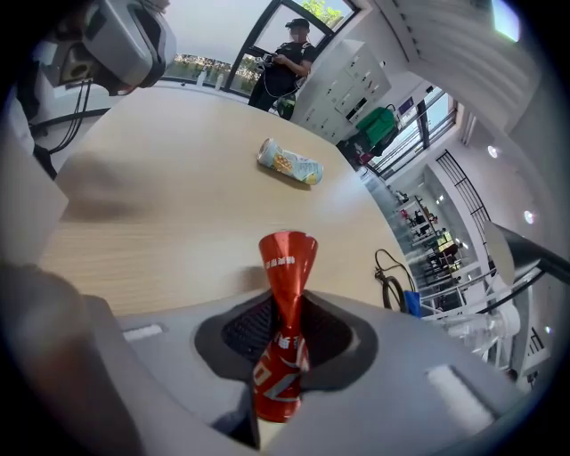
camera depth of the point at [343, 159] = 697mm
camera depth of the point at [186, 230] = 132mm
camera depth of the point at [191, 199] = 152mm
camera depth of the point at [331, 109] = 1440mm
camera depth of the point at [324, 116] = 1526mm
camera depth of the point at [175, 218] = 130mm
